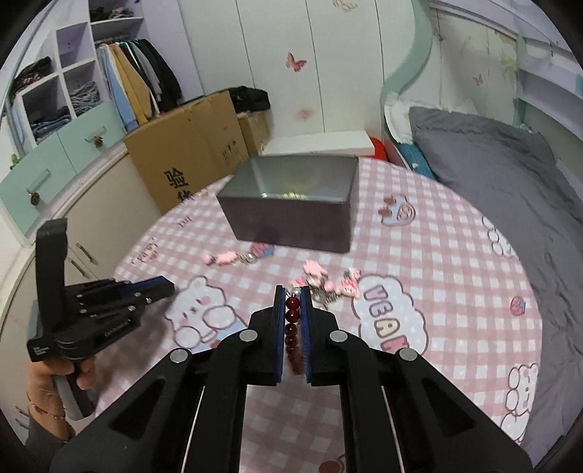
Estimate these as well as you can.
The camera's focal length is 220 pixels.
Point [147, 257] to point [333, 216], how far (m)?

Somewhere around 0.269m.

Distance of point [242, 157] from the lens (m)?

About 1.018m.

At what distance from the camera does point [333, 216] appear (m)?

Somewhere near 0.198m.

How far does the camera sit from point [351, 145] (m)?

Somewhere near 1.114m.

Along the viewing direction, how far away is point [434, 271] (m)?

I'd say 0.190m.

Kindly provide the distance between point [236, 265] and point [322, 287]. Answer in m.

0.100m or so.

